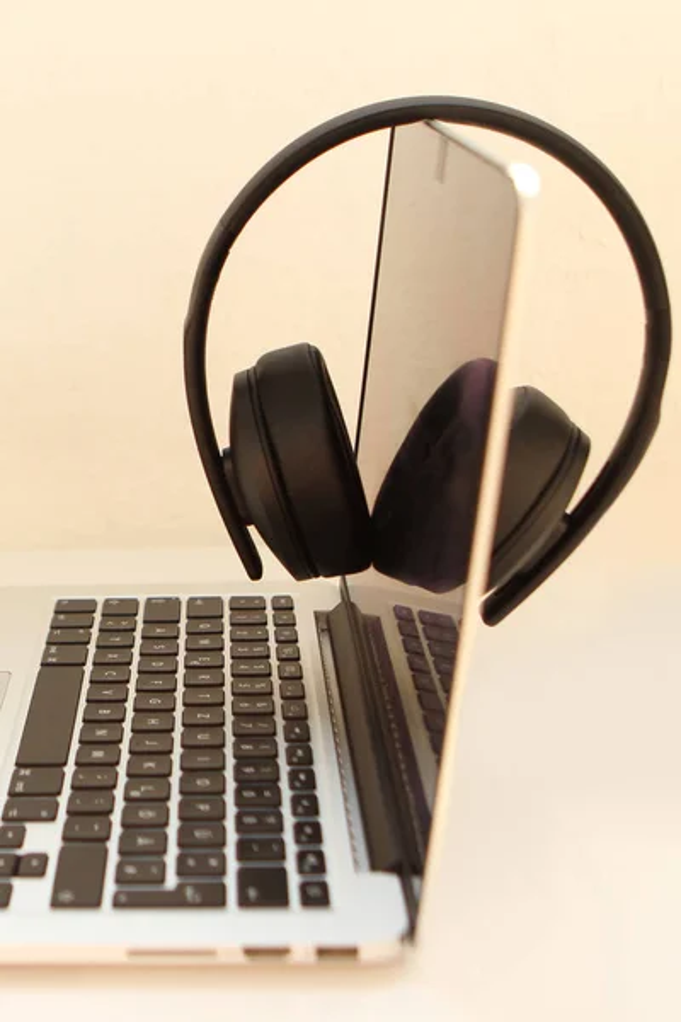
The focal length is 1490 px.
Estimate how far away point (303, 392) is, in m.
0.55
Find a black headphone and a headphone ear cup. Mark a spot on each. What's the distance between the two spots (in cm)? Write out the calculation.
Black headphone: pixel (317, 445), depth ≈ 54.2 cm
Headphone ear cup: pixel (298, 465), depth ≈ 54.0 cm
Gap in the image plane ≈ 1.0 cm
Depth gap = 54.2 − 54.0 = 0.2 cm
Distance = √(gap in the image plane² + depth gap²) = √(1.0² + 0.2²) = 1.0 cm
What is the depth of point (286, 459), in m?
0.54
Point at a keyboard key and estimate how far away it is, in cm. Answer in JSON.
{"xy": [174, 896], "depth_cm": 48.6}
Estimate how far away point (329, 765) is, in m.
0.55
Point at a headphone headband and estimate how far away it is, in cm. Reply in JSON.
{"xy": [470, 118], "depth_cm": 47.7}
